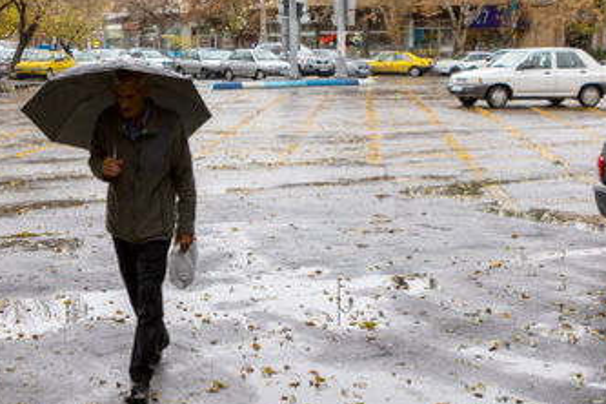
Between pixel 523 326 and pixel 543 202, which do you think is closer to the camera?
pixel 523 326

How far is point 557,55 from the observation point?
2604 centimetres

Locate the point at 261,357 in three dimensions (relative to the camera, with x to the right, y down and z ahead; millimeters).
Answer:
(-253, 933, 5837)

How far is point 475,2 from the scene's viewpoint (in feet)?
185

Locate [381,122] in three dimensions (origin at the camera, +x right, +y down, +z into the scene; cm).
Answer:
(177, -179, 2169)

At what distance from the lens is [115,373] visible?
557cm

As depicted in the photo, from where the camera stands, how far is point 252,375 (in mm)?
5537

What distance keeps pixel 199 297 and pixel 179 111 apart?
2211 millimetres

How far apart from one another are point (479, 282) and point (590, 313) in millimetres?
1014

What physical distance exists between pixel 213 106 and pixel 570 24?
3908 centimetres

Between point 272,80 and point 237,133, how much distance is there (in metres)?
21.9

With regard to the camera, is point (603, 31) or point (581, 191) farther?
point (603, 31)

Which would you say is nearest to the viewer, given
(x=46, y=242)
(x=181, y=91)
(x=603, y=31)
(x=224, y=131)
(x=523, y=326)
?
(x=181, y=91)

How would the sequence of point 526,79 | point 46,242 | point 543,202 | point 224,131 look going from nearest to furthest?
point 46,242 → point 543,202 → point 224,131 → point 526,79

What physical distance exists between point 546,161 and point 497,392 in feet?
33.0

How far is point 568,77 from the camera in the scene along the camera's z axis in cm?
2576

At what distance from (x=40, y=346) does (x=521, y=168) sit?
9.49 m

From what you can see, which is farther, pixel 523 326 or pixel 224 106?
pixel 224 106

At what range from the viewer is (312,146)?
16971mm

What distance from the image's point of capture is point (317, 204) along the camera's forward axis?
11.0 meters

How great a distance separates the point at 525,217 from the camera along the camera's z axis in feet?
33.8

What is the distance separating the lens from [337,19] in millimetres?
39970

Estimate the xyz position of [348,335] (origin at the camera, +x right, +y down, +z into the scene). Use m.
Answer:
(0.29, 0.86, 6.25)
